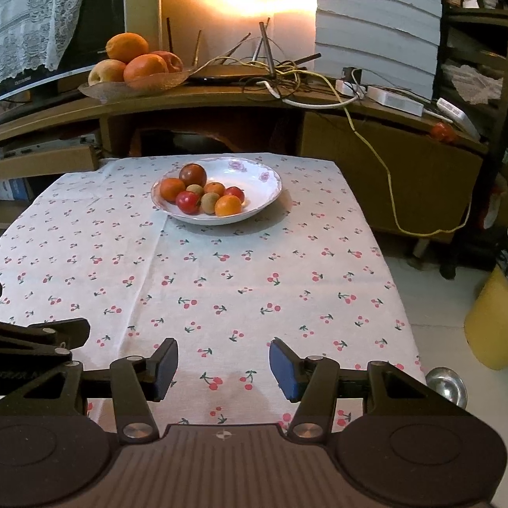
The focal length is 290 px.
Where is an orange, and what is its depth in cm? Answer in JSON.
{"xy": [228, 205], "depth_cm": 35.0}
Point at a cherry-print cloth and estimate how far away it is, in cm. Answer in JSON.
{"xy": [302, 274], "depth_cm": 30.2}
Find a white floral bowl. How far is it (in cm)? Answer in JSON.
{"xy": [261, 184], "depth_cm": 41.7}
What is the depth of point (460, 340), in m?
0.521
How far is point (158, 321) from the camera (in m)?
0.268
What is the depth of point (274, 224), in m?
0.371
